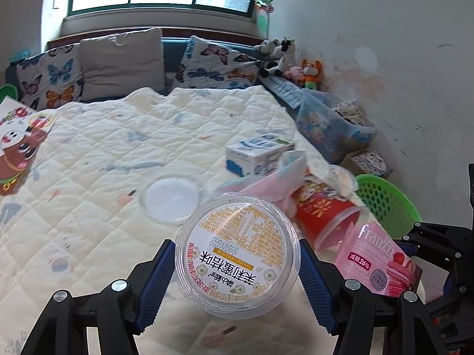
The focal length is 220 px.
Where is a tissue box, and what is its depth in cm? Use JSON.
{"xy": [256, 157], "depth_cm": 30.3}
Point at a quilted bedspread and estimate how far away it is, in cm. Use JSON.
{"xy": [75, 230], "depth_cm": 21.6}
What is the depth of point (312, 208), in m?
0.253
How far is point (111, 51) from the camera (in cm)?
104.6
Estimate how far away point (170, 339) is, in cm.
16.2
